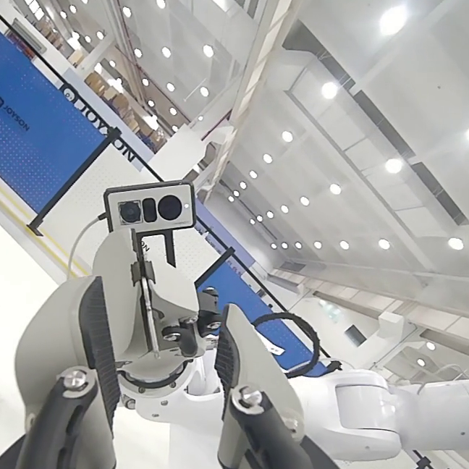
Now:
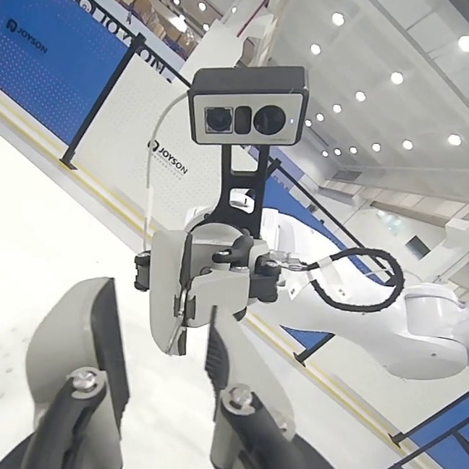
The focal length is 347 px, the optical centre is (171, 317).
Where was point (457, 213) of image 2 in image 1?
[388, 307]
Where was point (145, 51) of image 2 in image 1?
[118, 141]
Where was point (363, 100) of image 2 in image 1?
[307, 204]
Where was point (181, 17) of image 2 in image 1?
[154, 117]
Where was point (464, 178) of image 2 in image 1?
[392, 277]
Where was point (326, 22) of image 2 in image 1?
[277, 138]
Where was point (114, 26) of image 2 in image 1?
[93, 116]
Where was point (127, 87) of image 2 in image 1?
[100, 170]
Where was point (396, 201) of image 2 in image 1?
[336, 292]
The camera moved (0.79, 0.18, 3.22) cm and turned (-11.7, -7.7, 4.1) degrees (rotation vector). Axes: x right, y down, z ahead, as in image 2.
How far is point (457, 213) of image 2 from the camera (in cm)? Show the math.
Same point in image 1: (388, 307)
Lens distortion: too large to triangulate
Estimated depth ≈ 515.5 cm
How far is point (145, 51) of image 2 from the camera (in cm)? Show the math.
Same point in image 1: (118, 141)
Lens distortion: too large to triangulate
Estimated depth ≈ 266.4 cm
